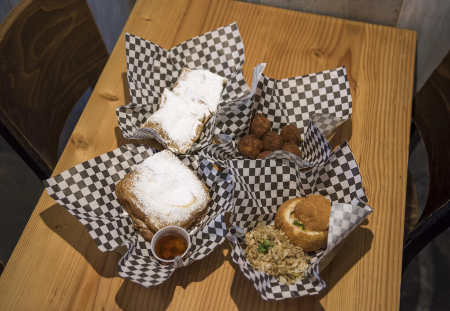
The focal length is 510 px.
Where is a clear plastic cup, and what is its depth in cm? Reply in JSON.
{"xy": [164, 235], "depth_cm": 78.7}
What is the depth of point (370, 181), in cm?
86.7
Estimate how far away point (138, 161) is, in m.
0.862
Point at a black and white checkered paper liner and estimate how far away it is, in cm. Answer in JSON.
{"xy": [118, 223], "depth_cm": 79.9}
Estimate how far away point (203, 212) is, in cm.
82.5
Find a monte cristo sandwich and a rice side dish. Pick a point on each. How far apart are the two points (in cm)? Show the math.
Monte cristo sandwich: at (162, 194), depth ≈ 81.9 cm
Rice side dish: at (276, 254), depth ≈ 77.2 cm
Offset across the image ≈ 19.9 cm
Depth offset = 81.9 - 77.2 = 4.7 cm
Straight-line distance = √(offset across the image² + depth offset²) = √(19.9² + 4.7²) = 20.4 cm
